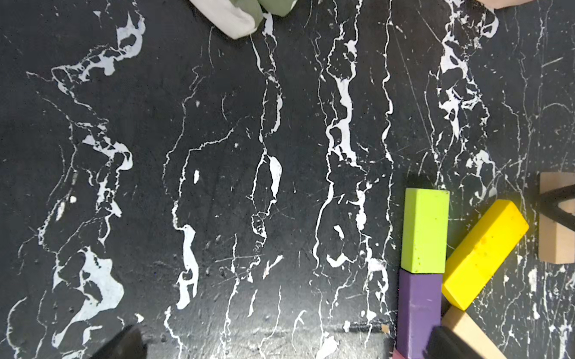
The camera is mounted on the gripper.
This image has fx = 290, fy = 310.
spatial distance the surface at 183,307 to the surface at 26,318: 9 cm.
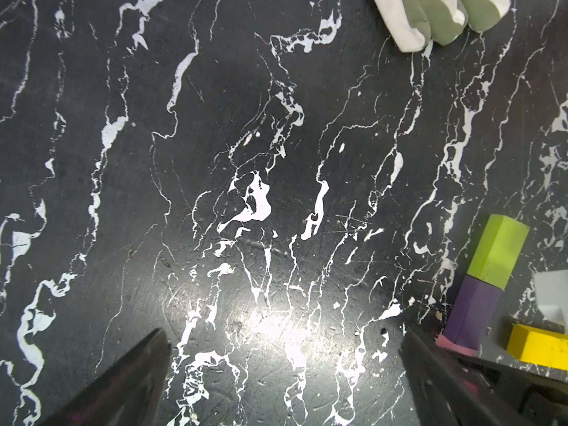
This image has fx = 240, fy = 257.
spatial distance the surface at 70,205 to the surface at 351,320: 26 cm.
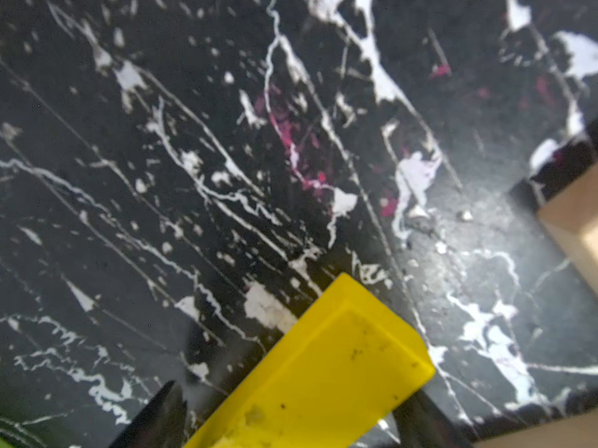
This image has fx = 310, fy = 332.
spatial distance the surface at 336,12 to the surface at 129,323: 10 cm.
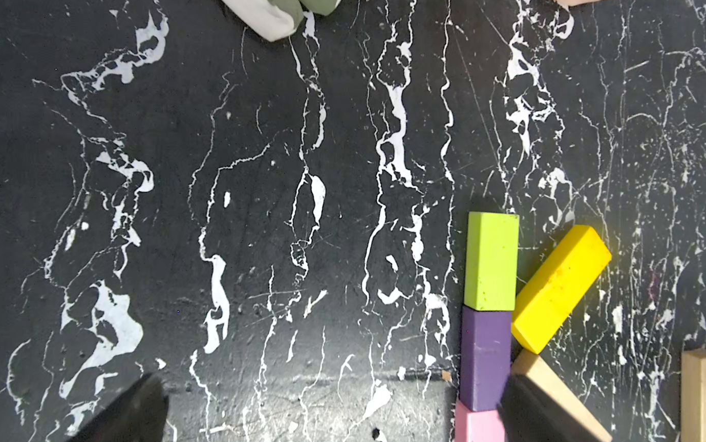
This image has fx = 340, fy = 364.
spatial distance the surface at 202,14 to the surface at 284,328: 18 cm.
